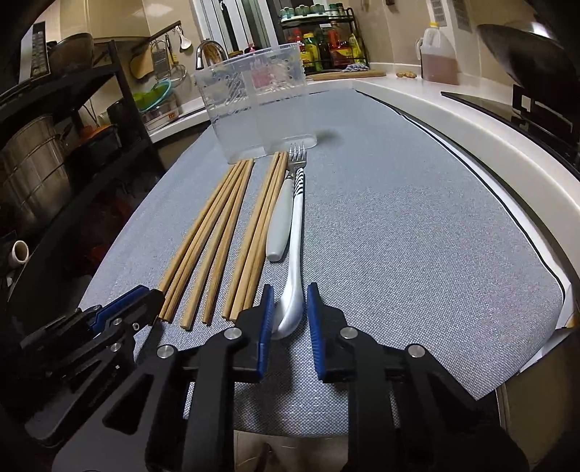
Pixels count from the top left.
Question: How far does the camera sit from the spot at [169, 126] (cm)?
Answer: 70.1 cm

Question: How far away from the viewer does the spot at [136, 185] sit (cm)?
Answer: 80.3 cm

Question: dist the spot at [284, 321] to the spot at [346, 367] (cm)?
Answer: 5.4 cm

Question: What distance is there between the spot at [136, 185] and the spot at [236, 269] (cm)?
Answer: 94.8 cm

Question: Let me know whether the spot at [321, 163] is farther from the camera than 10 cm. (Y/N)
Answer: Y

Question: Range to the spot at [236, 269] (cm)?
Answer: 15.6 cm

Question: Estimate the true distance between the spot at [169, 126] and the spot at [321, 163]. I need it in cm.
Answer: 75.9 cm

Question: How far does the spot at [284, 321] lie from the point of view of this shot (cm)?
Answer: 11.2 cm

